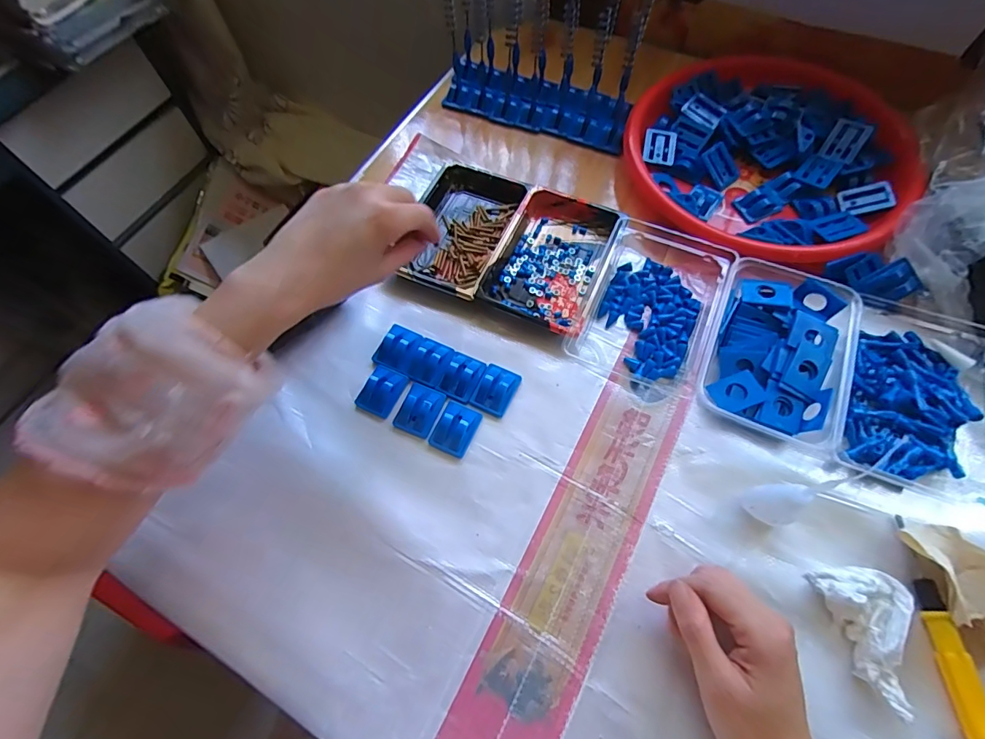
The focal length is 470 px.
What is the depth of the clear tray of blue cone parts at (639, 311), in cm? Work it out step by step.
Opposite edges: (691, 238), (632, 395)
Real span ≈ 16.2 cm
Span in the image = √((691 - 632)² + (395 - 238)²) = 168 px
Distance from the camera = focal length · real span / span in the image = 470 · 16.2 / 168 = 45.3 cm
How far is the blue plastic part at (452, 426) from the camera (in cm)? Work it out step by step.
Opposite edges: (466, 406), (443, 452)
Real span ≈ 4.5 cm
Span in the image = √((466 - 443)² + (452 - 406)²) = 51 px
Distance from the camera = focal length · real span / span in the image = 470 · 4.5 / 51 = 41.5 cm
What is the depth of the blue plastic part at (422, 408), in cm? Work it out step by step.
Opposite edges: (431, 388), (408, 433)
Real span ≈ 4.5 cm
Span in the image = √((431 - 408)² + (433 - 388)²) = 51 px
Distance from the camera = focal length · real span / span in the image = 470 · 4.5 / 51 = 41.5 cm
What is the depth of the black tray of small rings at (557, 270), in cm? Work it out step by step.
Opposite edges: (573, 197), (525, 318)
Real span ≈ 13.2 cm
Span in the image = √((573 - 525)² + (318 - 197)²) = 130 px
Distance from the camera = focal length · real span / span in the image = 470 · 13.2 / 130 = 47.7 cm
